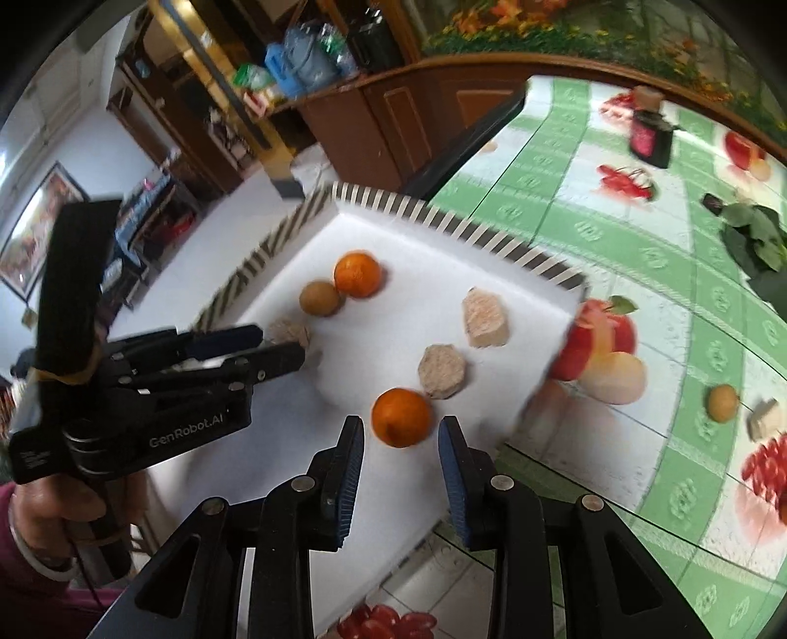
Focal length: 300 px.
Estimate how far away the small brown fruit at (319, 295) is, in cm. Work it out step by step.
True span ≈ 2.4 cm
Edges: (319, 280), (319, 316)
Span in pixels = 316 − 280 = 36 px
Distance = focal length × true span / span in pixels = 300 × 2.4 / 36 = 20.0 cm
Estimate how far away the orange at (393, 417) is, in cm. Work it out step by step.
True span ≈ 3.1 cm
Edges: (371, 417), (432, 417)
Span in pixels = 432 − 371 = 61 px
Distance = focal length × true span / span in pixels = 300 × 3.1 / 61 = 15.2 cm
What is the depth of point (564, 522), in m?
0.06
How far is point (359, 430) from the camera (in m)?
0.11
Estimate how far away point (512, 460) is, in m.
0.14
